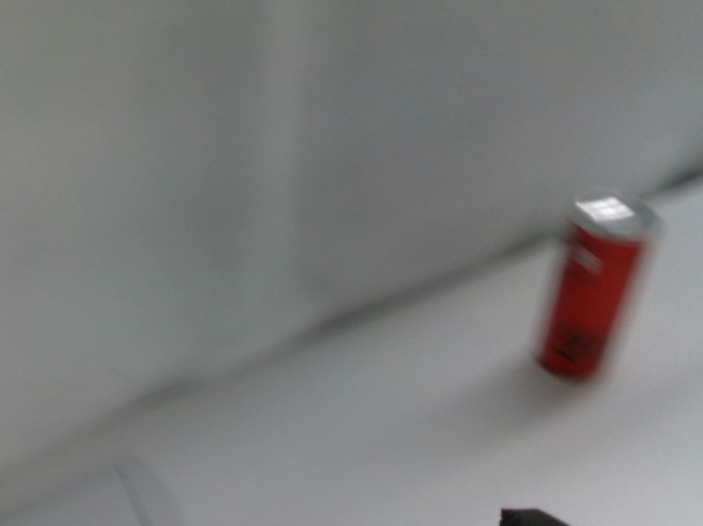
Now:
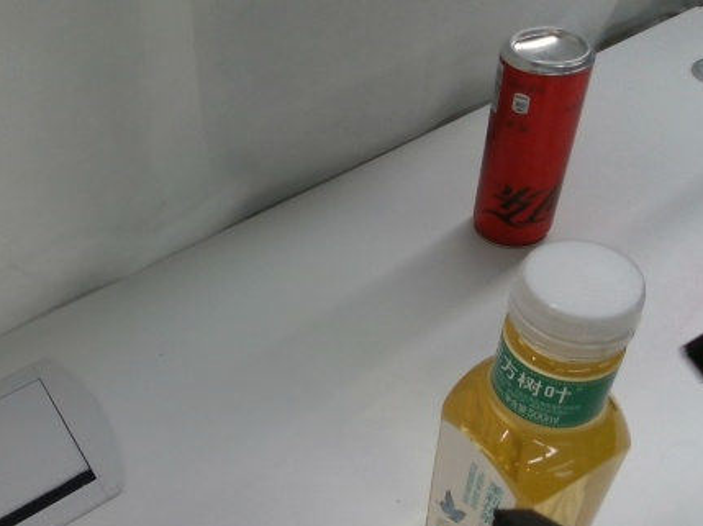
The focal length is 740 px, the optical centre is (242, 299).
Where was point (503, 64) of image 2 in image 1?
[570, 222]
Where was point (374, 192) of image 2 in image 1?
[441, 319]
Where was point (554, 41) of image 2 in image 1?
[617, 205]
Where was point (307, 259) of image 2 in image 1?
[375, 380]
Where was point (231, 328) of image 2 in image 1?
[301, 440]
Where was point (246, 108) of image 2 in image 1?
[328, 238]
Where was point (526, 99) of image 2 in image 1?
[589, 255]
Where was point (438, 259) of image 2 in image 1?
[500, 392]
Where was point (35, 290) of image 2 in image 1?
[125, 388]
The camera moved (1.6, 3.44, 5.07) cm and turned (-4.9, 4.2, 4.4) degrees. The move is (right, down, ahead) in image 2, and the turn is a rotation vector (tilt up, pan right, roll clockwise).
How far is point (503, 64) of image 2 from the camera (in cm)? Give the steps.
Match in image 1: (570, 222)
Lens distortion: small
Without the rotation = (570, 222) rotated by (4.9, -4.2, -4.4) degrees = (502, 138)
Disparity in y = 138 - 64 = 74 px
Pixels from centre = 138 - 299 = -161 px
Depth = (focal length · move down - pixels from centre · move ahead) / disparity = (740 · 3.44 - (-161) · 5.07) / 74 = (2545.6 - (-816.27)) / 74 = 3361.87 / 74 = 45.4 cm
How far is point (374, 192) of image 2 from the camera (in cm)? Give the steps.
Match in image 1: (441, 319)
Lens distortion: small
Without the rotation = (441, 319) rotated by (4.9, -4.2, -4.4) degrees = (383, 243)
Disparity in y = 243 - 192 = 51 px
Pixels from centre = 243 - 299 = -56 px
Depth = (focal length · move down - pixels from centre · move ahead) / disparity = (740 · 3.44 - (-56) · 5.07) / 51 = (2545.6 - (-283.92)) / 51 = 2829.52 / 51 = 55.5 cm
